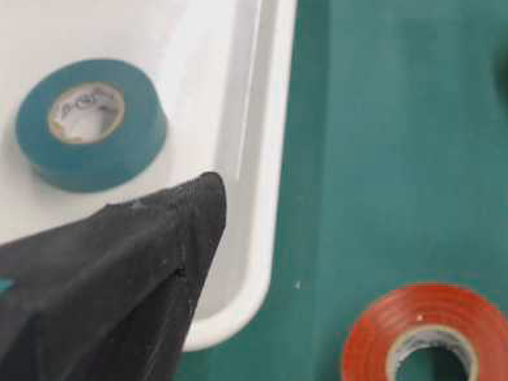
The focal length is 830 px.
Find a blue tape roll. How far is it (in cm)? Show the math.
Position in the image: (92, 121)
Endpoints: (22, 150), (159, 101)
Size in the image = sqrt((159 - 22)**2 + (150 - 101)**2) = 145 px
Physical size ~ 6.9 cm
Depth = focal length * physical size / size in the image = 830 * 6.9 / 145 = 39.5 cm
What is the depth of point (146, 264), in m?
0.122
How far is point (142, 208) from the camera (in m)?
0.134
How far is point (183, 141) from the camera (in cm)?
42.6
